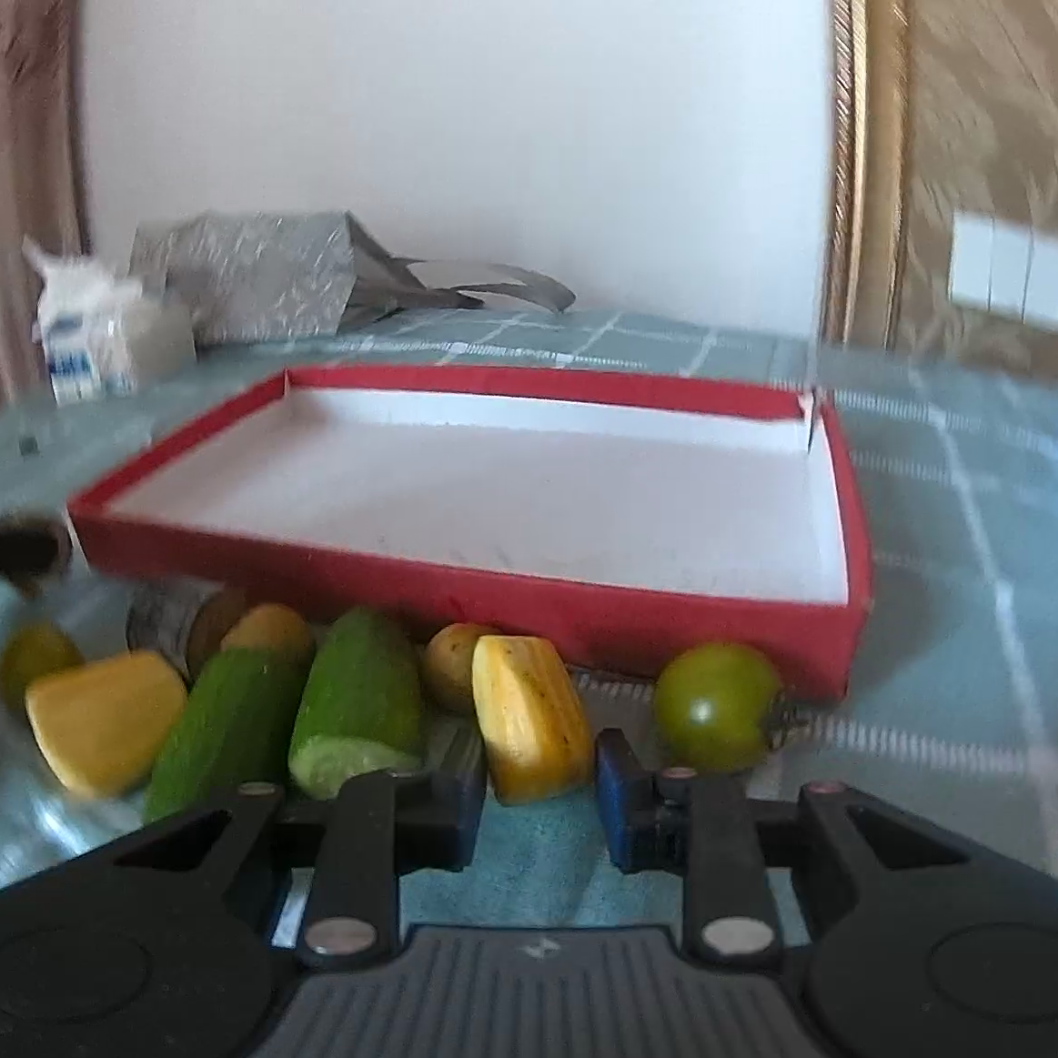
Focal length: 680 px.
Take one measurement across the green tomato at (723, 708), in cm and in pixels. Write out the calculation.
Actual span ≈ 3.3 cm
Opposite edges: (652, 708), (778, 708)
Span in the image = 778 - 652 = 126 px
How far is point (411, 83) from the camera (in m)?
0.692
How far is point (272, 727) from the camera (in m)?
0.161
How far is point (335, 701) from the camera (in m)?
0.158
